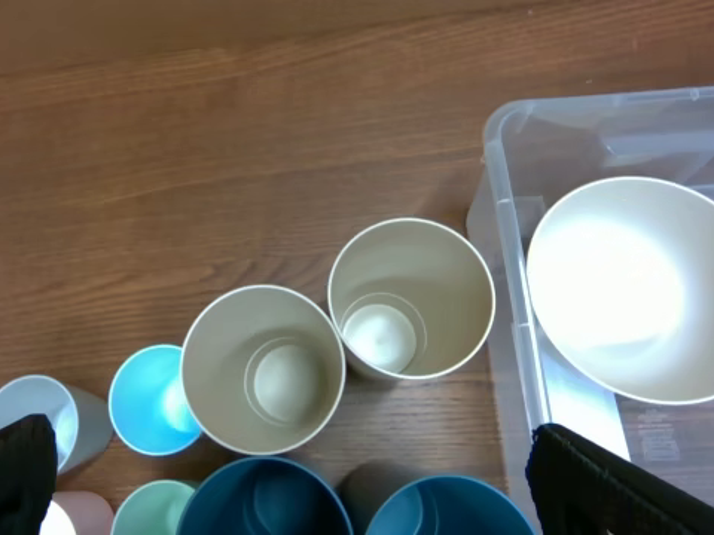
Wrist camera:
Question: Suppose the image were accidentally flipped left-to-right. On which side of centre would the blue bowl at (x=156, y=428) then be, left or right?
Answer: right

Question: Poking the blue bowl at (x=156, y=428) so it moves away from the image's vertical centre line: left or right side?
Answer: right

